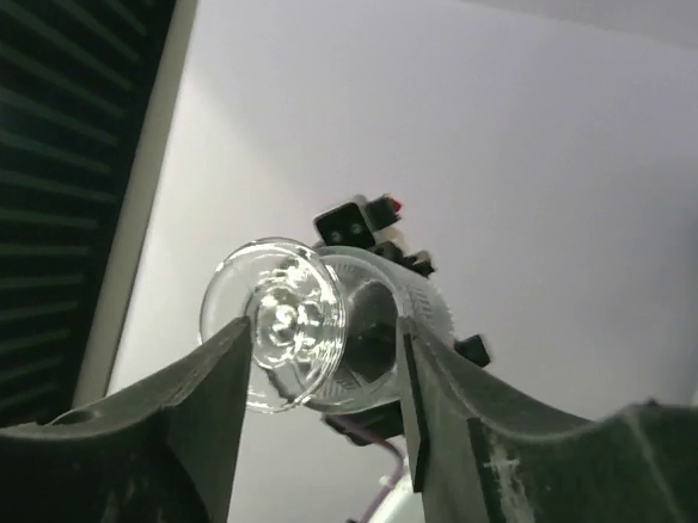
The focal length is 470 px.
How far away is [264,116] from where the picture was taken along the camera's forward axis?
0.79 m

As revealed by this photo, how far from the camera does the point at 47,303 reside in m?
2.24

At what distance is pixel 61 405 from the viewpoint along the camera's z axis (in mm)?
2499

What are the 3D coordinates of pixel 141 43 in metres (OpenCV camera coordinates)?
(-1.033, -1.086, 2.326)

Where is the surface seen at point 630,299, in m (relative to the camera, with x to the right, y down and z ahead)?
(0.450, 0.060, 0.741)

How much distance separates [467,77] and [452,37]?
6.9 cm

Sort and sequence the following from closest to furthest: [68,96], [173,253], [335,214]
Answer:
1. [335,214]
2. [173,253]
3. [68,96]

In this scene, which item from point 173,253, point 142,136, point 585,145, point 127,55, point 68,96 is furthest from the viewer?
point 142,136

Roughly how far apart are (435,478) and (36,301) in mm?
2558

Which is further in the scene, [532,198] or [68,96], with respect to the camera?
[68,96]

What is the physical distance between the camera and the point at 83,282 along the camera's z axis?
7.985ft

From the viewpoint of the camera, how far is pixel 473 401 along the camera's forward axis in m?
0.08

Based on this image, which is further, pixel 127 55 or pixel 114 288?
pixel 114 288

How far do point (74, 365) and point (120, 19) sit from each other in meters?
1.78

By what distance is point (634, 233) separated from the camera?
737mm

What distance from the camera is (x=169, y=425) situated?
7.7cm

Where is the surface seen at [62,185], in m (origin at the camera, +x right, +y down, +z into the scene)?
(-1.317, -0.349, 2.140)

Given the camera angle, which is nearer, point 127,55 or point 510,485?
point 510,485

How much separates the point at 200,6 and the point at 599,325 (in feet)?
2.78

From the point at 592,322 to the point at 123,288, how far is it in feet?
7.74

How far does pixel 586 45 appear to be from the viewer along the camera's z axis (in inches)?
28.95

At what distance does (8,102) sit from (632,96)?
206.6cm

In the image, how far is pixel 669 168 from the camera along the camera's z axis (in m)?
0.73
